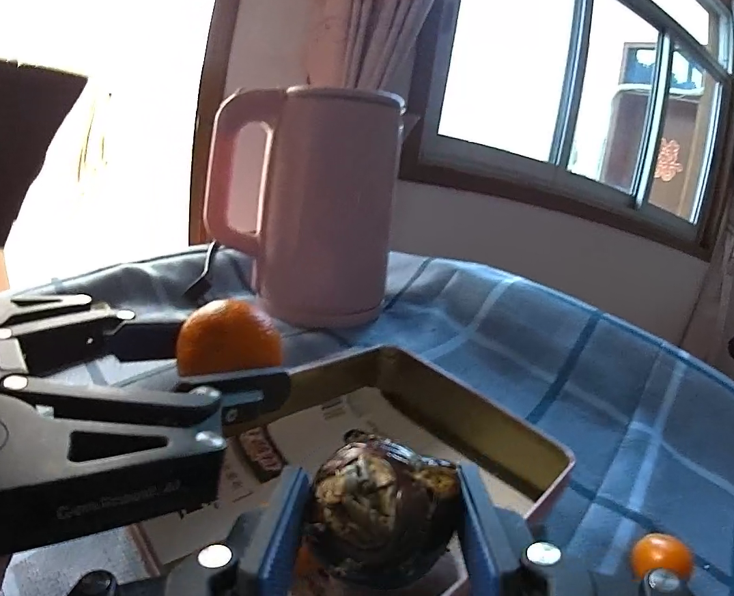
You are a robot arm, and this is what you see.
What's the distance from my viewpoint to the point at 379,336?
39.2 cm
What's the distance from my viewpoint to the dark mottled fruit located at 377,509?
8.8 cm
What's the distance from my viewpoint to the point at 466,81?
118.0 cm
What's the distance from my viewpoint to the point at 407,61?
101.5 cm
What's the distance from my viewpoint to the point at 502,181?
124.6 cm
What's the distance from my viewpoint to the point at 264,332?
16.5 cm
